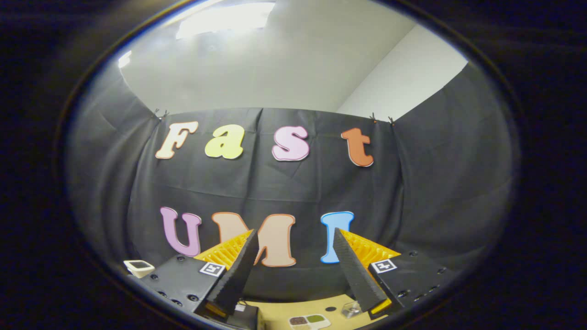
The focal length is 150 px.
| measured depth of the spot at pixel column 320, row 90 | 67 in. |
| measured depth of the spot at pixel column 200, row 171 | 26 in. |
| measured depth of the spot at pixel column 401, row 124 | 32 in. |
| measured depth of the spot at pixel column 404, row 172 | 29 in. |
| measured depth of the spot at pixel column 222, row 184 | 25 in. |
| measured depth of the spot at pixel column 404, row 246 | 22 in. |
